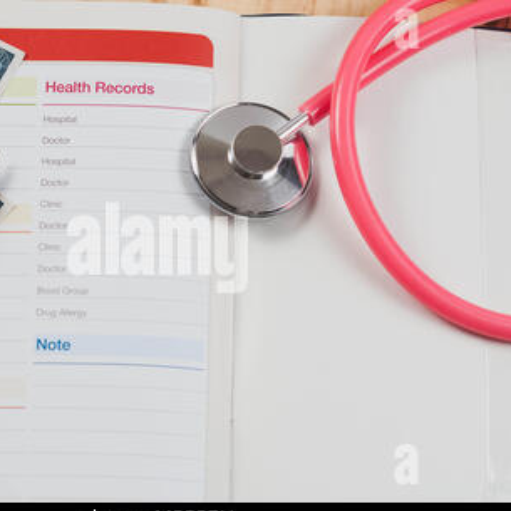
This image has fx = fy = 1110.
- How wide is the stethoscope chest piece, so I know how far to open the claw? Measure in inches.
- 1.7 inches
